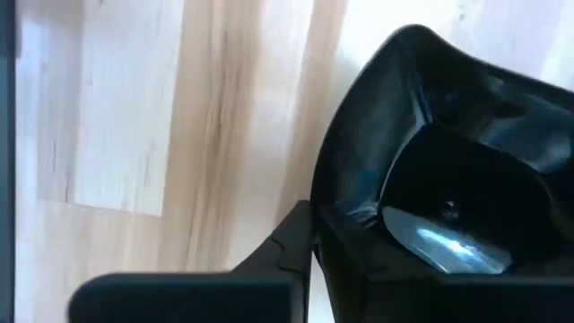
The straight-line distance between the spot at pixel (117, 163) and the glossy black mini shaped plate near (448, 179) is 13 centimetres.
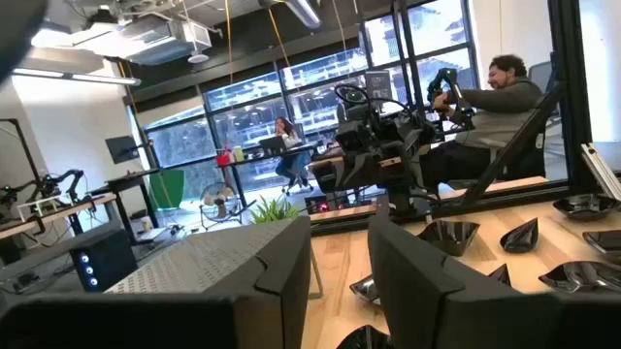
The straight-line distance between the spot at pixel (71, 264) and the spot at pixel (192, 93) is 259 centimetres.
